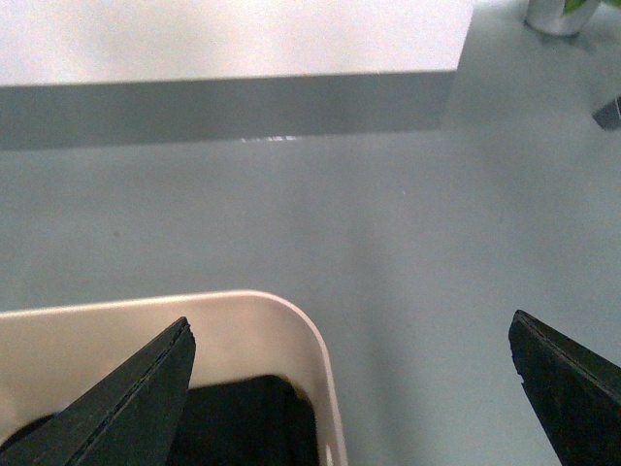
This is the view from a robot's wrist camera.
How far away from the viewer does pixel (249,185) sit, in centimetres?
60.5 cm
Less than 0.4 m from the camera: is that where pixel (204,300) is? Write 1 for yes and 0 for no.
1
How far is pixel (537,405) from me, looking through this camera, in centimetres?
8.9 cm
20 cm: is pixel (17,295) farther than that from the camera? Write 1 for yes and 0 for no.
1
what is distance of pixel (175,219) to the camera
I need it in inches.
22.3 in
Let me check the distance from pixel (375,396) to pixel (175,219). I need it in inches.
14.4 in
